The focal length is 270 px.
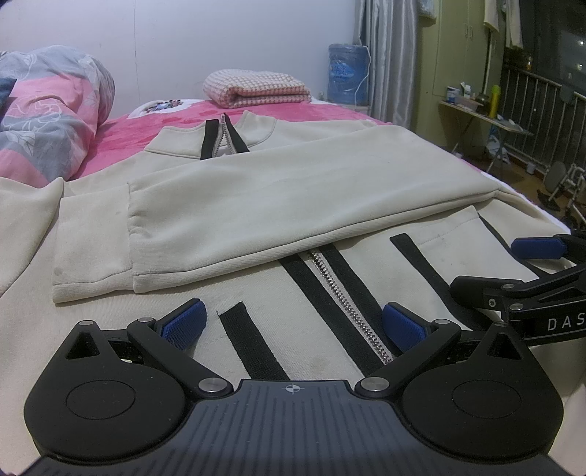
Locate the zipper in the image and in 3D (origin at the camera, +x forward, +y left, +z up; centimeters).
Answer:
(348, 311), at (15.1, -3.1, -3.9)

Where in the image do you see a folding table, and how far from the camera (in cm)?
(483,116), 123.0 cm

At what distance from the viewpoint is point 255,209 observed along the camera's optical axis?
0.21 metres

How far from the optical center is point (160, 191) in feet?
0.64

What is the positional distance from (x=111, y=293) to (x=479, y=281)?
22.3 centimetres

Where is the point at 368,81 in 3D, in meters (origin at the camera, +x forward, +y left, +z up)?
(1.411, -0.446, 0.968)

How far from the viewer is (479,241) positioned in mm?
193

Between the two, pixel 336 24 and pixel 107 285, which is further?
pixel 336 24

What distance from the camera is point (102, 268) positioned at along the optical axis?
14.5cm

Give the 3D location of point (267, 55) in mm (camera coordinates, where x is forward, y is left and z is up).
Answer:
(1301, 153, 1064)

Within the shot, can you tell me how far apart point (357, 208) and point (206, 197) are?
121mm

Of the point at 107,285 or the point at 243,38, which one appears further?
the point at 243,38

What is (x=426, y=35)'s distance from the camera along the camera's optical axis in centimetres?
125.9

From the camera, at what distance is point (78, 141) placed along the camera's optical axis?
0.940ft

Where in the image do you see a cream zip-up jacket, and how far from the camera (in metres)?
[293, 190], 0.237 metres

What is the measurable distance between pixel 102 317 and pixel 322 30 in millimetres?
1800

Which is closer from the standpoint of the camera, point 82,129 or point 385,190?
point 385,190

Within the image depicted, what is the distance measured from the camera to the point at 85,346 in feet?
0.23

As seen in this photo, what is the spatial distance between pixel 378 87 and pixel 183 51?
3.671ft

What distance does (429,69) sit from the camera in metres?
1.37
